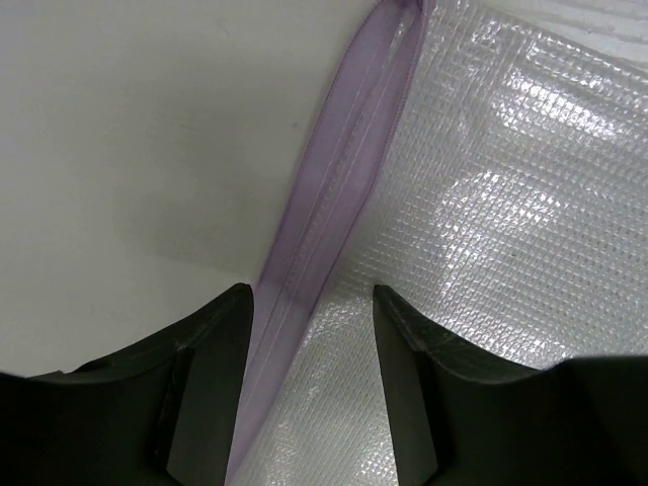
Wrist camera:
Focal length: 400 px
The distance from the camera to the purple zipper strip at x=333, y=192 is 0.143 meters.
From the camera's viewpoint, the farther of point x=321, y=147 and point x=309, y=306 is point x=309, y=306.
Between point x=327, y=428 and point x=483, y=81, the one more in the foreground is point x=483, y=81.
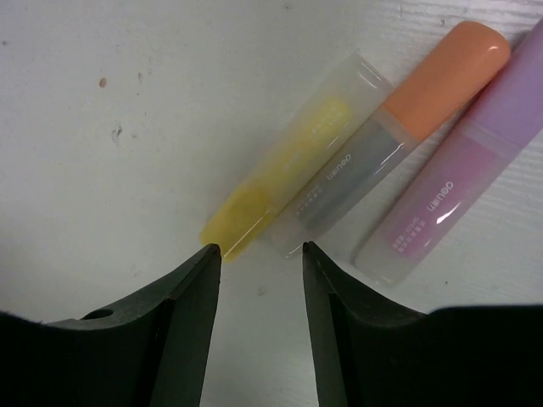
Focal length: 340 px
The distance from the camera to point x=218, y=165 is 0.174 meters.
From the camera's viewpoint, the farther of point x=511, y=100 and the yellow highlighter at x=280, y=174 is the yellow highlighter at x=280, y=174.
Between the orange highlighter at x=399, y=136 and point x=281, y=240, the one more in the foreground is the orange highlighter at x=399, y=136.
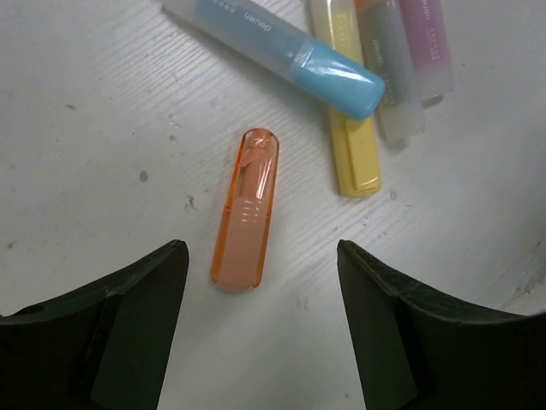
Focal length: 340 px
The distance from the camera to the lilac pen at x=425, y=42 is 0.187 meters.
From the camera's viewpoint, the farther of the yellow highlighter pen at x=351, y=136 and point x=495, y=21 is point x=495, y=21.
